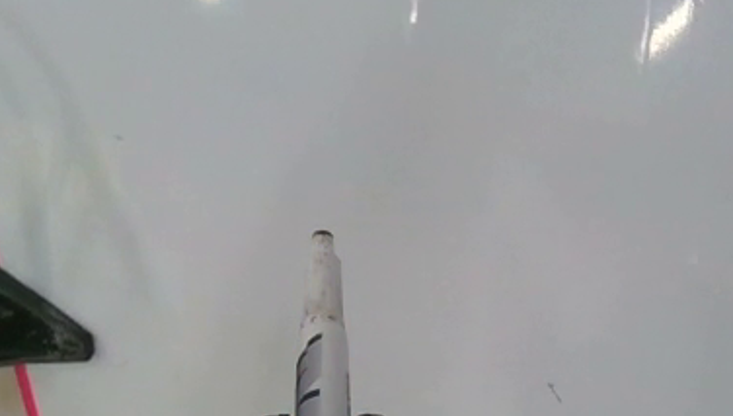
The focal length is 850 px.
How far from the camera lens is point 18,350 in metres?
0.345

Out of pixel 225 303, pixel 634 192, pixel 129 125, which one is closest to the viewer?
pixel 634 192

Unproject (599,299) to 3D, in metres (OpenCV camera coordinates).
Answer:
(0.086, 0.034, 0.311)

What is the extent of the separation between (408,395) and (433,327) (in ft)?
0.114

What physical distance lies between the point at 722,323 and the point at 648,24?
11.1cm

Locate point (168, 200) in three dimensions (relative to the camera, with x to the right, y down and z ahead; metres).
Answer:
(-0.077, -0.002, 0.328)

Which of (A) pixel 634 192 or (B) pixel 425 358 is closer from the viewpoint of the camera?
(A) pixel 634 192

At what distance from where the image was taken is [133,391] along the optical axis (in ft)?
1.204

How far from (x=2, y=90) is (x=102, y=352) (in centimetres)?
11.6

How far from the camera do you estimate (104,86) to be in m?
0.313

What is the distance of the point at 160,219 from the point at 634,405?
19.9cm

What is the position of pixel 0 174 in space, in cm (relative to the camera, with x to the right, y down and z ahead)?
(-14.4, -1.3, 33.2)

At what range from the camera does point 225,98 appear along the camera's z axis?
12.15 inches

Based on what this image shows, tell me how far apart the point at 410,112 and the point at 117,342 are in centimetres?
16.3

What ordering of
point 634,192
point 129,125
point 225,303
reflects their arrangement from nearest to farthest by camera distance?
point 634,192 → point 129,125 → point 225,303

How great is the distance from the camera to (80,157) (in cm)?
32.6

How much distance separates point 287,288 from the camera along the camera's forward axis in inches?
13.18

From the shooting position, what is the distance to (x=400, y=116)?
300 millimetres

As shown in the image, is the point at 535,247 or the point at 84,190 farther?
the point at 84,190

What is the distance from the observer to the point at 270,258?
1.085ft

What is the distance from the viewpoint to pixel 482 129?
0.972 feet

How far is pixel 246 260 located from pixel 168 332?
52mm

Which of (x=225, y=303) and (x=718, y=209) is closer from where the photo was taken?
(x=718, y=209)
